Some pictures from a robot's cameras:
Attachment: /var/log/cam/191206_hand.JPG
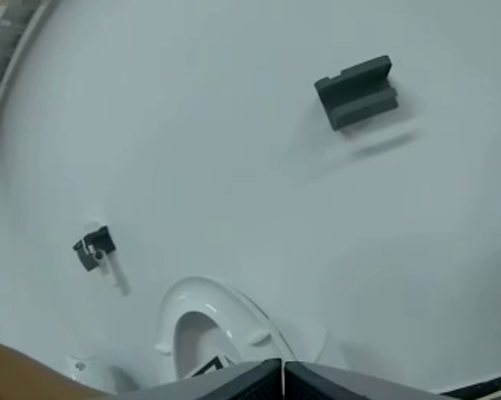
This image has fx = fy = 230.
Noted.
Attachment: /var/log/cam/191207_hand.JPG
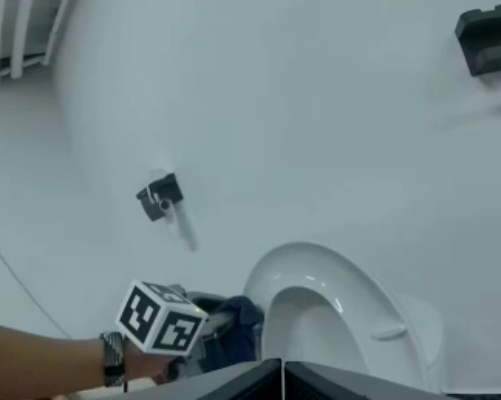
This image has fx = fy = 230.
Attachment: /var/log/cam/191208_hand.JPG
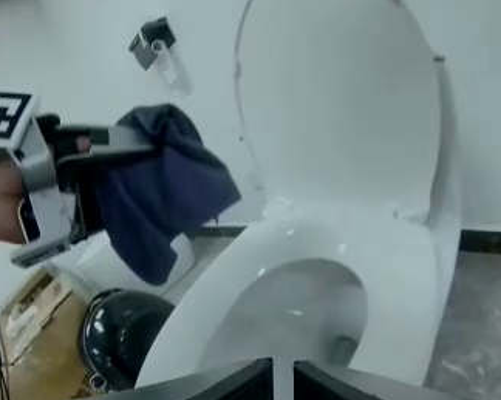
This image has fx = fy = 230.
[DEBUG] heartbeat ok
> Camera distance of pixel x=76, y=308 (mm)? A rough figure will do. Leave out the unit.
590
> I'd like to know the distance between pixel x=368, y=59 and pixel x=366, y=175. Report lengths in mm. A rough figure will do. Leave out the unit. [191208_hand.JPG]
170
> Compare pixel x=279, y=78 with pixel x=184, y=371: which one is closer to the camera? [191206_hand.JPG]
pixel x=184, y=371
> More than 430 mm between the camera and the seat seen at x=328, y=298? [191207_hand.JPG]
No
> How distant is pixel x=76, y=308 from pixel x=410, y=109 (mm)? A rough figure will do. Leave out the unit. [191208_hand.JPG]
920
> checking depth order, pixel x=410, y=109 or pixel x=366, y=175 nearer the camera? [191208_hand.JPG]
pixel x=410, y=109
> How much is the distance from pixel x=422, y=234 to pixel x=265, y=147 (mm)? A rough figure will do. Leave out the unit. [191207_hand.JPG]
461
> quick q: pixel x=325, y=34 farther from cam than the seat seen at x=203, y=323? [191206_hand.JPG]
Yes
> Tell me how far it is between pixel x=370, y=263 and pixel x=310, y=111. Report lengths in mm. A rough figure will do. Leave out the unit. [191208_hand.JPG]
259
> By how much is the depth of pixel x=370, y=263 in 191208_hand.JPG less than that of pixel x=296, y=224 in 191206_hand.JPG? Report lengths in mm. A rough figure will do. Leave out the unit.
365
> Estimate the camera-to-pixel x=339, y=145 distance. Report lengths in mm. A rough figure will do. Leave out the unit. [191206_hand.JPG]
554
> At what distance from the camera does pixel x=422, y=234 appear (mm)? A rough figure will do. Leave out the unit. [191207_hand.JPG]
445
